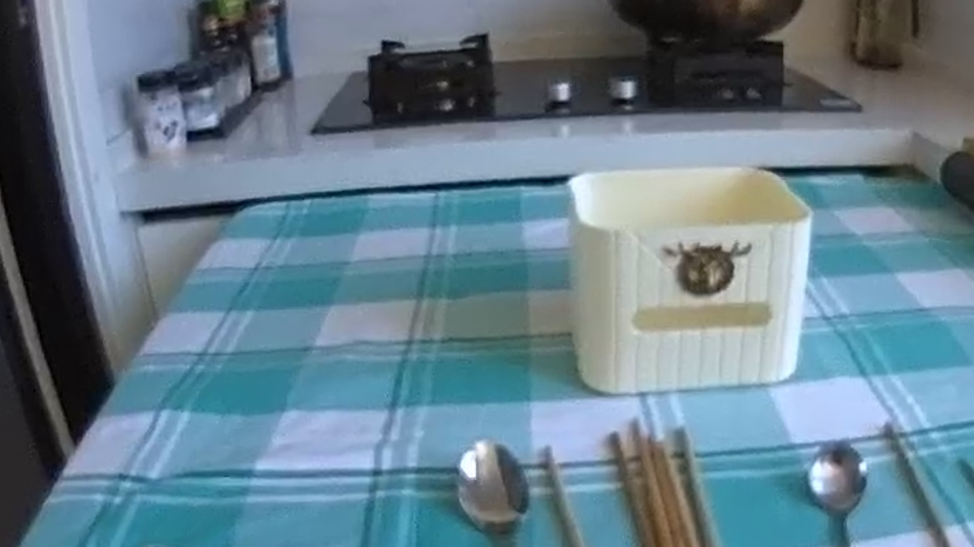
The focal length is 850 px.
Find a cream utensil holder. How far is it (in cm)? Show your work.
Pixel: (689, 268)
Opposite edges: (572, 284), (806, 273)
Size in pixels = sqrt((806 - 572)^2 + (284 - 273)^2) = 234 px
Real size: about 16.0 cm
Distance = focal length * real size / size in pixels = 850 * 16.0 / 234 = 58.1 cm
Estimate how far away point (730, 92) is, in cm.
118.4
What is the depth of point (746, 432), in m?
0.549
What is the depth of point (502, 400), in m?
0.591
